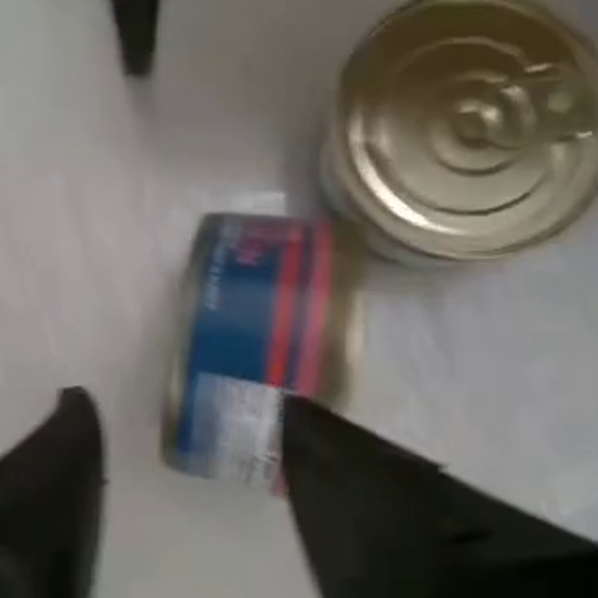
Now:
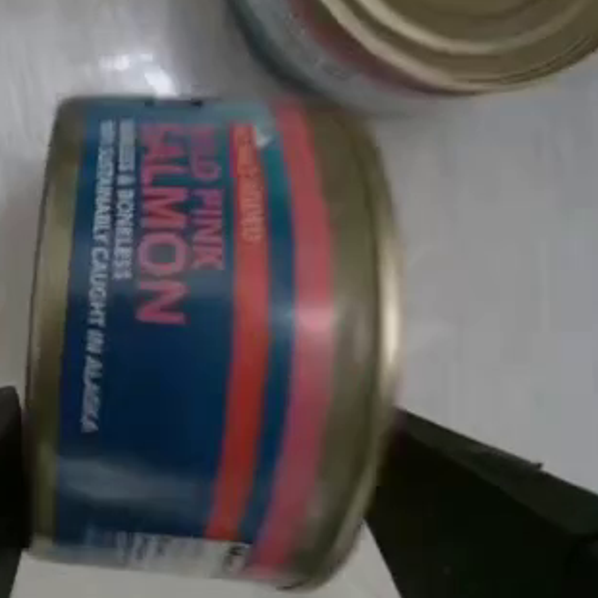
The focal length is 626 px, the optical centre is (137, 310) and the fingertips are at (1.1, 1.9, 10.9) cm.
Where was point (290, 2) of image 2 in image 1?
[344, 198]
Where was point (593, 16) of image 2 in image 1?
[553, 214]
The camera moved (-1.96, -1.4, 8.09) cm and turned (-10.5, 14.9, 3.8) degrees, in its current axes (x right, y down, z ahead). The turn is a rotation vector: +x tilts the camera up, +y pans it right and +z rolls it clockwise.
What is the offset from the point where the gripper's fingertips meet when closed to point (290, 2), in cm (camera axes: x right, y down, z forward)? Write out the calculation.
Match in image 1: (344, 198)
Lens distortion: small
Without the rotation = (344, 198) rotated by (10.5, -14.9, -3.8) degrees = (168, 74)
Disparity in x = 168 − 290 = -122 px
Pixels from centre = 168 − 137 = 31 px
Depth = (focal length × move right − pixels from centre × move ahead) ÷ disparity = (626 × (-1.96) − 31 × 8.09) ÷ (-122) = (-1226.96 − 250.79) ÷ (-122) = -1477.75 ÷ (-122) = 12.1 cm
Right of the camera = (x − centre x) × depth ÷ focal length = (290 − 137) × 12.1 ÷ 626 = 3.0 cm
Down from the camera = (y − centre y) × depth ÷ focal length = (2 − 310) × 12.1 ÷ 626 = -6.0 cm
Offset = (right, down, depth) − fingertips = (3.0, -6.0, 12.1) − (1.1, 1.9, 10.9) = (1.9, -7.9, 1.2) cm
Between the fingers? no
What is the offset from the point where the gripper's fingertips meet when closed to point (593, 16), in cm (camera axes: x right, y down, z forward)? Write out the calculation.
Match in image 1: (553, 214)
Lens distortion: small
Without the rotation = (553, 214) rotated by (10.5, -14.9, -3.8) degrees = (352, 91)
Disparity in x = 352 − 593 = -241 px
Pixels from centre = 352 − 137 = 215 px
Depth = (focal length × move right − pixels from centre × move ahead) ÷ disparity = (626 × (-1.96) − 215 × 8.09) ÷ (-241) = (-1226.96 − 1739.35) ÷ (-241) = -2966.31 ÷ (-241) = 12.3 cm
Right of the camera ≈ 9.1 cm
Down from the camera ≈ -5.9 cm
Offset = (right, down, depth) − fingertips = (9.1, -5.9, 12.3) − (1.1, 1.9, 10.9) = (8.0, -7.8, 1.4) cm
Between the fingers? no
